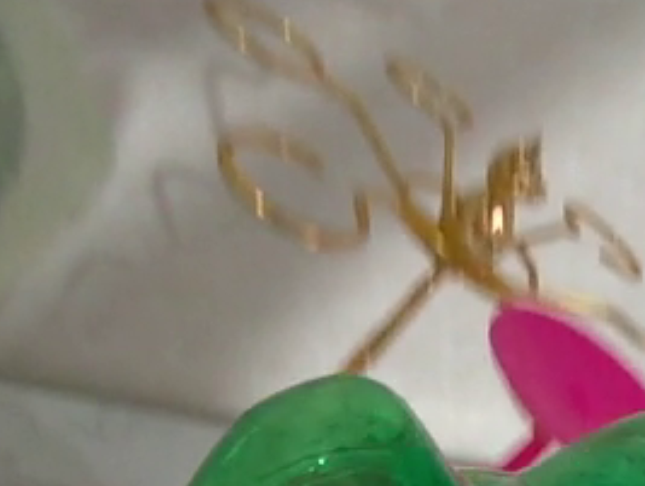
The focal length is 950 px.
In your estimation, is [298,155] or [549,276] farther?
[549,276]

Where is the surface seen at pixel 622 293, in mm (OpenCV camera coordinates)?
(242, 41, 738)

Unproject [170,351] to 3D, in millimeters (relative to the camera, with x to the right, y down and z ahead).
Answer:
(-97, 72, 637)

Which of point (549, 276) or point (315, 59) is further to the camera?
point (549, 276)

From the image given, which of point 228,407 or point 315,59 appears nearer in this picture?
point 315,59

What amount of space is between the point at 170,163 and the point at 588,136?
267 millimetres

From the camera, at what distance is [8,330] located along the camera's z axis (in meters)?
0.586

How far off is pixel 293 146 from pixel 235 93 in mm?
50

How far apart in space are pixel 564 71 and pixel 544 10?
0.157ft

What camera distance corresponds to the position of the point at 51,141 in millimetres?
266

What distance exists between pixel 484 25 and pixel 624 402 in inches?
12.01

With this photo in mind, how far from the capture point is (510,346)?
0.893 feet

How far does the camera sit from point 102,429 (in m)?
0.607

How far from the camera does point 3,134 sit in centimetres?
26.6

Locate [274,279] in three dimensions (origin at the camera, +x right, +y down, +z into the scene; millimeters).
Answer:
(-29, 24, 620)

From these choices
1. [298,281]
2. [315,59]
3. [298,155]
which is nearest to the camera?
[315,59]

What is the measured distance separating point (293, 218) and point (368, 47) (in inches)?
4.77

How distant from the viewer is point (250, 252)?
600 millimetres

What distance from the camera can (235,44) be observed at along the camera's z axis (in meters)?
0.502

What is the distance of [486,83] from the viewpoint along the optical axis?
56.1cm

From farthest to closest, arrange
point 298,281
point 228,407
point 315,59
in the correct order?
point 228,407, point 298,281, point 315,59

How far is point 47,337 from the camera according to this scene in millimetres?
599

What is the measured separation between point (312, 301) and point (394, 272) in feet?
0.193
